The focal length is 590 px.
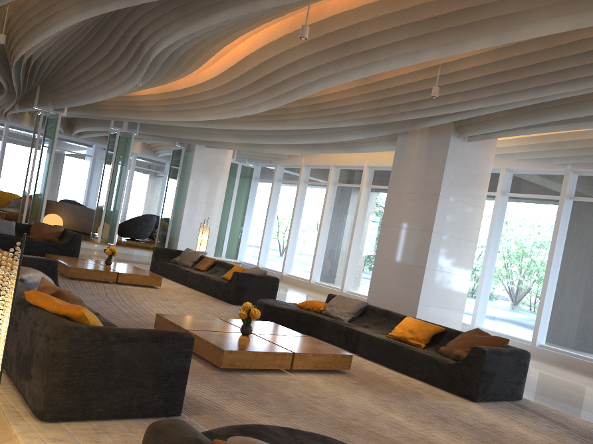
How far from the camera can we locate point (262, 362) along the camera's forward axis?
5616mm

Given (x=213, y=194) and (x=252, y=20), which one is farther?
(x=213, y=194)

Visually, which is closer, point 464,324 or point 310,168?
point 464,324

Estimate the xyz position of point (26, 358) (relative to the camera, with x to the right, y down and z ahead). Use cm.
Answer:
(-173, 88, 378)

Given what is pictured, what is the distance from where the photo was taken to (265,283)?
10452 mm

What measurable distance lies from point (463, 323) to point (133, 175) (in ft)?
54.3

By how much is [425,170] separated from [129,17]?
528 cm

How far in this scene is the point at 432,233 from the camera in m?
9.85

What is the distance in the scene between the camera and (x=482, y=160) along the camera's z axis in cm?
1044

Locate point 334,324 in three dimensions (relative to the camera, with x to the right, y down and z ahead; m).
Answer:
(0.51, 1.41, 7.97)

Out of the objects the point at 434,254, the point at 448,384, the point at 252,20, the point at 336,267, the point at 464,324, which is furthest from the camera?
the point at 336,267

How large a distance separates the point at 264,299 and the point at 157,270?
14.6 ft

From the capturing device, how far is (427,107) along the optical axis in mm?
8892

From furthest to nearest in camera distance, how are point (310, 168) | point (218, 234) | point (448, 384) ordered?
1. point (218, 234)
2. point (310, 168)
3. point (448, 384)

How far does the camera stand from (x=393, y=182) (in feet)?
35.4

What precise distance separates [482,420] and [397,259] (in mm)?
5168

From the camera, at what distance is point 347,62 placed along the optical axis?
7.60 m

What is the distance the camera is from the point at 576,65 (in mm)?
6196

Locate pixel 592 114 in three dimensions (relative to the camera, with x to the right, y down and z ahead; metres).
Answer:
(3.61, -1.31, 7.20)

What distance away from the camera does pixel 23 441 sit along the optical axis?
10.4 feet

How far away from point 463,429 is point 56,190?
21.0 m

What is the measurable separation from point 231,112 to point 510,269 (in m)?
6.40

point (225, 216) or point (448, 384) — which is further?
point (225, 216)
